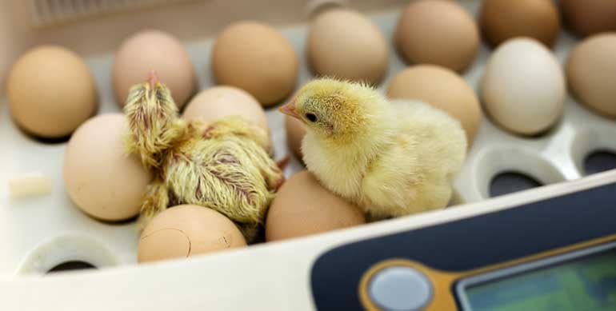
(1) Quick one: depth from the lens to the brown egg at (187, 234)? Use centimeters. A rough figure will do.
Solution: 40 centimeters
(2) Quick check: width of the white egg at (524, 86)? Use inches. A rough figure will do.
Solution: 2 inches
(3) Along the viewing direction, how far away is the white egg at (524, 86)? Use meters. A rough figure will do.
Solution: 0.50 meters
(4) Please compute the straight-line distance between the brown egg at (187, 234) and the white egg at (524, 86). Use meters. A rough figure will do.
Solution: 0.21 meters
